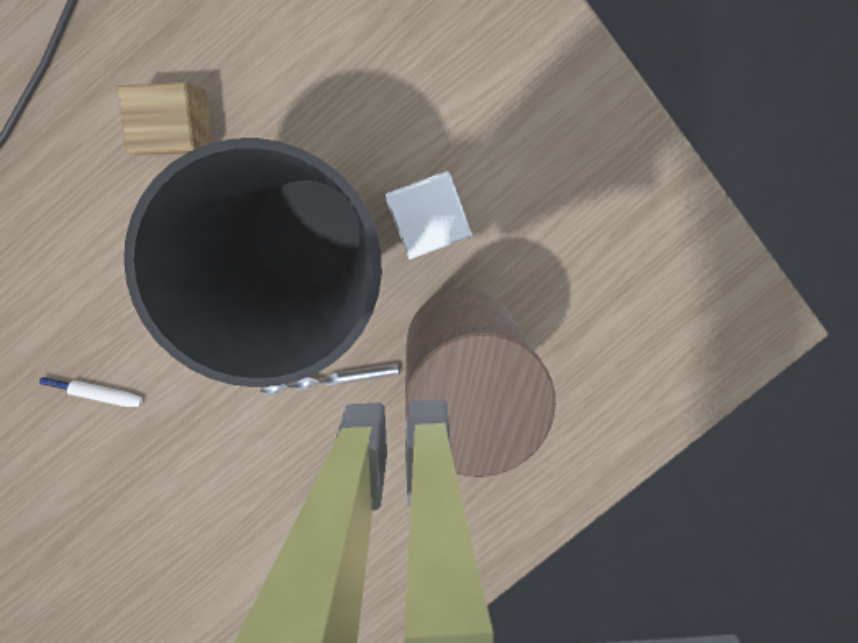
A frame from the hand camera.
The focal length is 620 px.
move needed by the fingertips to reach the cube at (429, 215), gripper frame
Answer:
Right by 0.9 centimeters, up by 4.1 centimeters and forward by 11.5 centimeters
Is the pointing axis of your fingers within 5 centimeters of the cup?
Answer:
No
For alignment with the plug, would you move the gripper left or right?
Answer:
Left
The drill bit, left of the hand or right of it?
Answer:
Left
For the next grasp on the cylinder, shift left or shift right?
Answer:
Right
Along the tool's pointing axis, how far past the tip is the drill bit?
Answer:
13.4 centimeters
